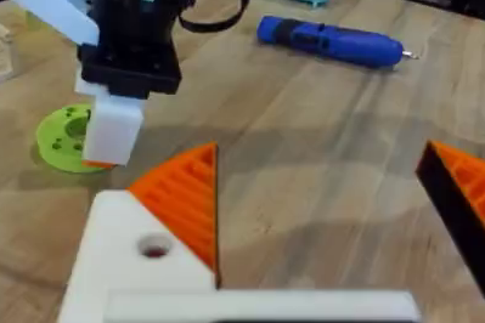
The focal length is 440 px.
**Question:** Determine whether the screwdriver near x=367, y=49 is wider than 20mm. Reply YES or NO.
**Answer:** YES.

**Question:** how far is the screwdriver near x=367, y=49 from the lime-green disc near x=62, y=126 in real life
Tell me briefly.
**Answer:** About 415mm.

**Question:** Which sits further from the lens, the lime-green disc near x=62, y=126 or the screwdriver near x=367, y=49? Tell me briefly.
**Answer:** Probably the screwdriver.

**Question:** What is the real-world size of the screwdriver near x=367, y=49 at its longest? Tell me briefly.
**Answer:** Somewhere around 242mm.

